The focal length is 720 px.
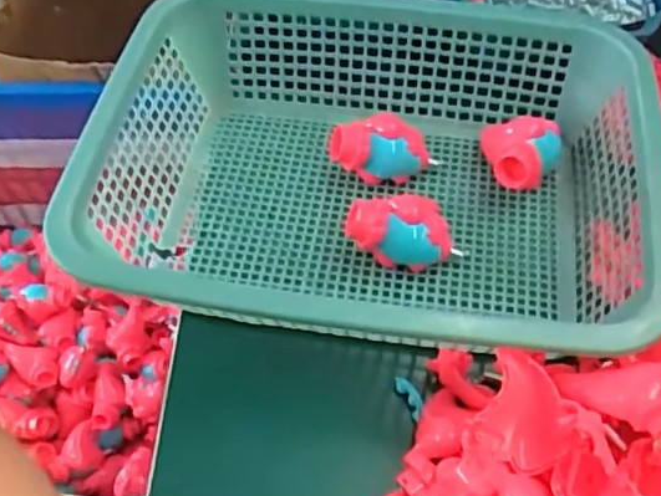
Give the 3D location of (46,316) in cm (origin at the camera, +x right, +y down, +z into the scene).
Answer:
(-37.2, 9.0, 95.2)

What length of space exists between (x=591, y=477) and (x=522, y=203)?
0.227 metres

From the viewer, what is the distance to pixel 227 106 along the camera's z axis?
0.567 metres

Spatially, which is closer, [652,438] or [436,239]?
[652,438]

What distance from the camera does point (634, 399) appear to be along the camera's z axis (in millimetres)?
352

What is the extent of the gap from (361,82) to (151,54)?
0.519 ft

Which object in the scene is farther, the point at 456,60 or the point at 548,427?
the point at 456,60

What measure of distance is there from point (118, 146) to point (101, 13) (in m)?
0.932

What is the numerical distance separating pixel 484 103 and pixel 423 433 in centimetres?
26.9

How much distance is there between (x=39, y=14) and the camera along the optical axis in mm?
1274

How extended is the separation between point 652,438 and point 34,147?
96.9 centimetres

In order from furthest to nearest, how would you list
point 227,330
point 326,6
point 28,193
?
point 28,193
point 326,6
point 227,330

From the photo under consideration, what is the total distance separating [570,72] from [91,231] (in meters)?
0.346

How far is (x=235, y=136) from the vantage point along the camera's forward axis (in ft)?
1.847

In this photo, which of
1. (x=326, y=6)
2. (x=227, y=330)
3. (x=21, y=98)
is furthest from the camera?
(x=21, y=98)

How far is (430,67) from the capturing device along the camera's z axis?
0.538m

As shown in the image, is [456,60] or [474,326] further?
[456,60]

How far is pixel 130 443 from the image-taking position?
932 mm

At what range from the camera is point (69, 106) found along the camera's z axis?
1.034m

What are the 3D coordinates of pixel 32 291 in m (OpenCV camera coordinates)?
(-0.393, 0.058, 0.959)

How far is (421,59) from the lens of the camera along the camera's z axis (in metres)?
0.534

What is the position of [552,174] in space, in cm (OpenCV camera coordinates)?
(16.4, -5.4, 52.7)

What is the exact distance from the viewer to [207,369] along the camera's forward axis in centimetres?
46.5
